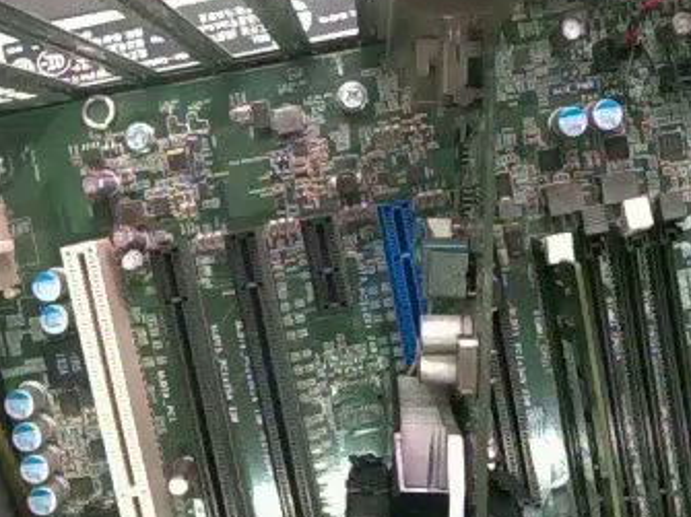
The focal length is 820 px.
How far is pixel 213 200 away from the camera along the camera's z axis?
0.735 feet

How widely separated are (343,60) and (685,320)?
0.390ft

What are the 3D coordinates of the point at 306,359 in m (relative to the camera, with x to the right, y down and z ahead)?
(-0.011, 0.028, 0.228)

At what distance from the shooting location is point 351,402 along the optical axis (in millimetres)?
229

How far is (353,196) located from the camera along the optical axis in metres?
0.22

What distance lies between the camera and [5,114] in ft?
0.73

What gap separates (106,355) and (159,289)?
2.2cm

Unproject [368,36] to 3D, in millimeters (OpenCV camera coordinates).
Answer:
(6, -57, 208)

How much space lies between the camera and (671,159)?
21.9cm

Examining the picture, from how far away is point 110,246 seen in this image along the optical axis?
22.2 centimetres

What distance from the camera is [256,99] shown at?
222 millimetres

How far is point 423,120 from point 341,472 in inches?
3.97

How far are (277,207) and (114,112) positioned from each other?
5.1 centimetres

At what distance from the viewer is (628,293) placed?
0.22 meters

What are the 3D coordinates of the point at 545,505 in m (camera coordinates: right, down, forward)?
(0.057, 0.070, 0.227)

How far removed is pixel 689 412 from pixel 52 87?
0.626 feet

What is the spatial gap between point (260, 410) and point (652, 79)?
0.464ft

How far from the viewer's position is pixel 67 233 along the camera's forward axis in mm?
225
